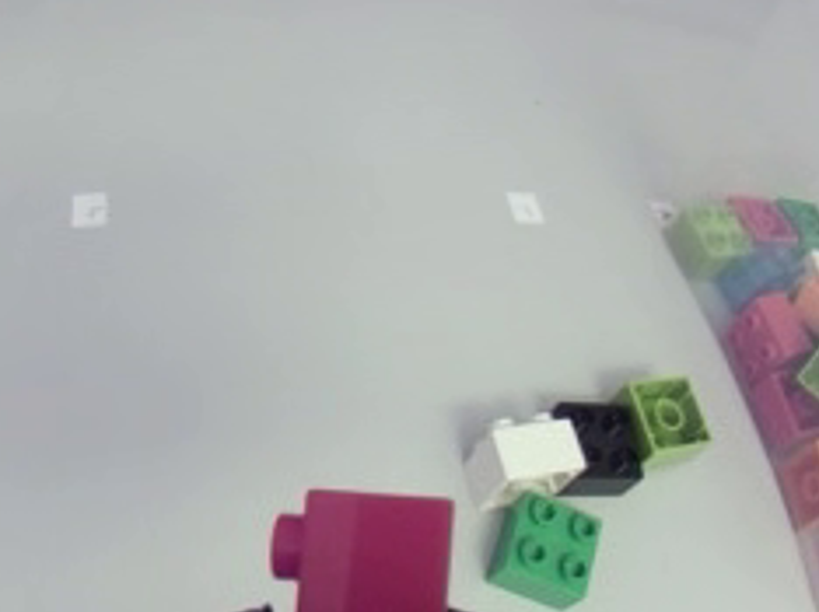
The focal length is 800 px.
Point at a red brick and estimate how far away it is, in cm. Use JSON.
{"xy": [365, 606], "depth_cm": 10.2}
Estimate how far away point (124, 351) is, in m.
0.29
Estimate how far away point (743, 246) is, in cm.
32.0
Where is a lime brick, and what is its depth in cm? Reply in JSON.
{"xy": [663, 421], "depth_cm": 31.0}
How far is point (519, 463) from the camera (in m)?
0.27
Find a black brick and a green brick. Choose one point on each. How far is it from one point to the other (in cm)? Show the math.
Black brick: at (596, 442), depth ≈ 29.1 cm
Green brick: at (547, 550), depth ≈ 26.3 cm
Gap across the image ≈ 4.4 cm
Depth gap = 29.1 - 26.3 = 2.8 cm
Straight-line distance = √(gap across the image² + depth gap²) = √(4.4² + 2.8²) = 5.2 cm
